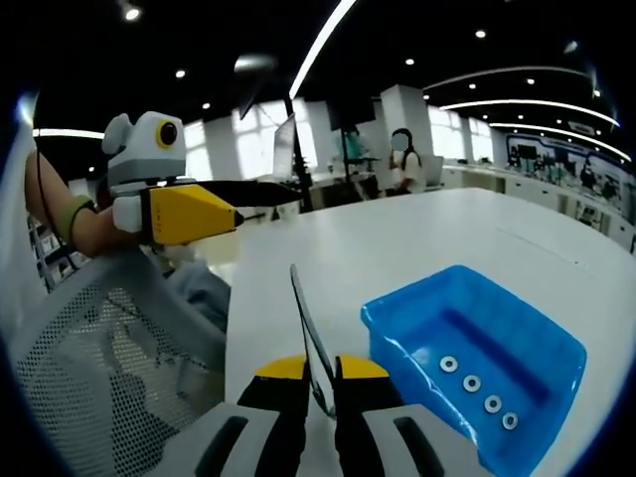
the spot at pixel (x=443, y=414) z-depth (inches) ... 3
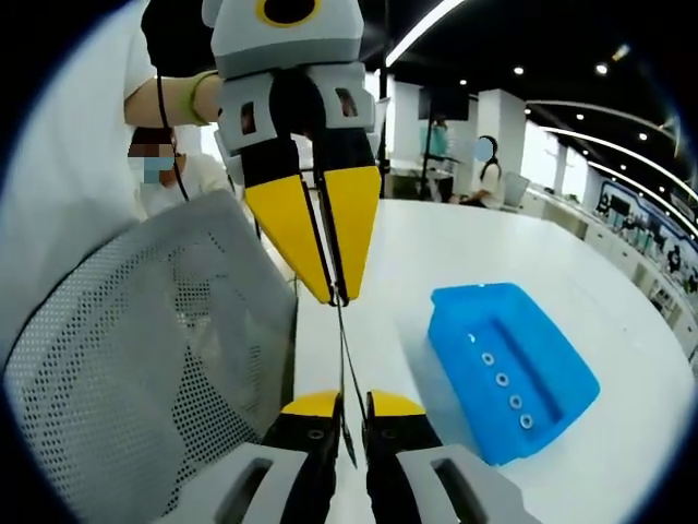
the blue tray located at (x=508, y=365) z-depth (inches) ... 7
